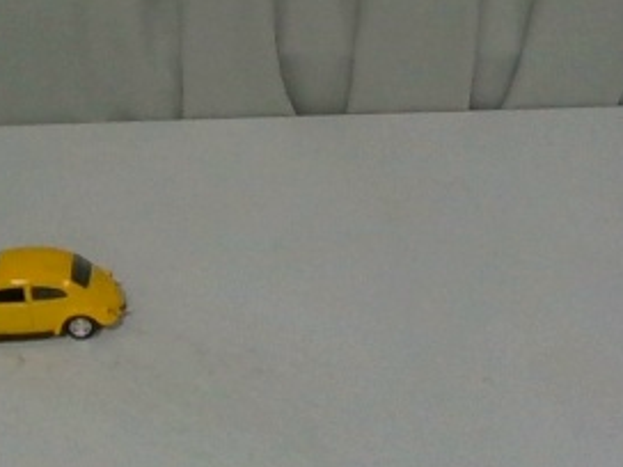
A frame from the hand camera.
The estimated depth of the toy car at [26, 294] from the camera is 46 centimetres.
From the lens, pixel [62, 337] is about 49 centimetres away.
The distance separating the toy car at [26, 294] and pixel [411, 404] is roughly 20 centimetres.
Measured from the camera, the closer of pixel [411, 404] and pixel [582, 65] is pixel [411, 404].
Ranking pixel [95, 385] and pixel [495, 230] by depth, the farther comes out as pixel [495, 230].
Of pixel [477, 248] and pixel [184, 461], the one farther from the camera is pixel [477, 248].
